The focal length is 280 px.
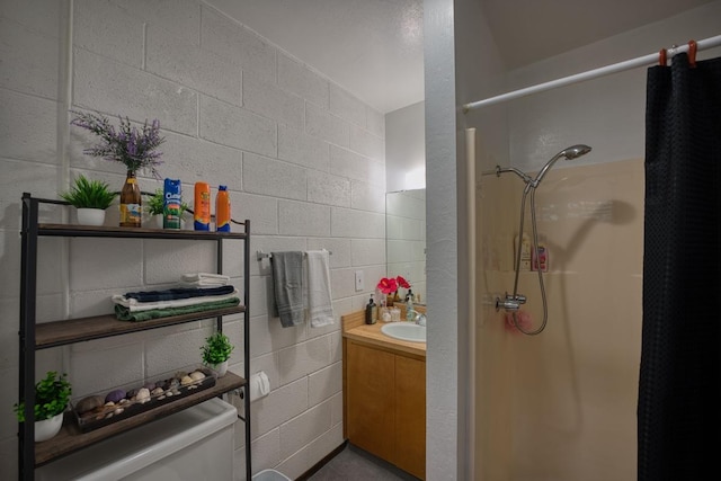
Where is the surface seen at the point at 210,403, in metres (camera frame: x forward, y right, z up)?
(1.20, -0.64, -0.69)

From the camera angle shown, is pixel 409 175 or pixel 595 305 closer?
pixel 595 305

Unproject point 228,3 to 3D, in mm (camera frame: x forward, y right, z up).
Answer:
(1334, -625, 1116)

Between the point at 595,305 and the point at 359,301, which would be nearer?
the point at 595,305

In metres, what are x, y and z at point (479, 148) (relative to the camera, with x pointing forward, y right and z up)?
(1.13, 0.48, 0.37)

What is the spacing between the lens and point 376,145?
2.37 meters

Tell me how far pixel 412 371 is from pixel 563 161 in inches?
61.0

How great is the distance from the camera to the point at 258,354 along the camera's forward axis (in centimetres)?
153

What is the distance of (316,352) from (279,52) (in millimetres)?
1848

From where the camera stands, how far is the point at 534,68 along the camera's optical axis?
1.80m

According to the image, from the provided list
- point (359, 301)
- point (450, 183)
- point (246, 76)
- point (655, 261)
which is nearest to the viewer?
point (655, 261)

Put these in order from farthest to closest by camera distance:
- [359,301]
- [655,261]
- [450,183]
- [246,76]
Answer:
[359,301]
[246,76]
[450,183]
[655,261]

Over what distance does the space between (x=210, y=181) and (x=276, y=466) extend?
5.20 feet

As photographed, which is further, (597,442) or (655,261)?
(597,442)

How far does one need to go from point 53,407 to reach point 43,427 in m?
0.05

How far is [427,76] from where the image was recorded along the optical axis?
1042mm

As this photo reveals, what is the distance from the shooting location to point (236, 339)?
4.67 feet

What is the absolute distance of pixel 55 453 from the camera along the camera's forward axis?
752 mm

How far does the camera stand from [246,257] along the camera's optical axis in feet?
4.23

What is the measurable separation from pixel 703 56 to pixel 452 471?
7.47 feet

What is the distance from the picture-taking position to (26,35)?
89 centimetres

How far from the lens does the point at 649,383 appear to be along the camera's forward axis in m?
0.67

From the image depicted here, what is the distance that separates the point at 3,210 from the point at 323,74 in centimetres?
168
